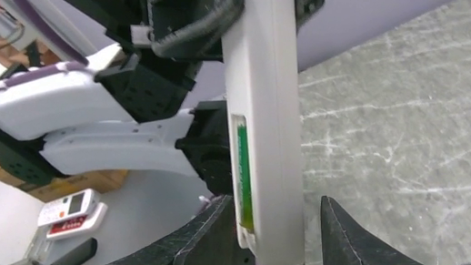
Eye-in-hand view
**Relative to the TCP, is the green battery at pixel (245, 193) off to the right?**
No

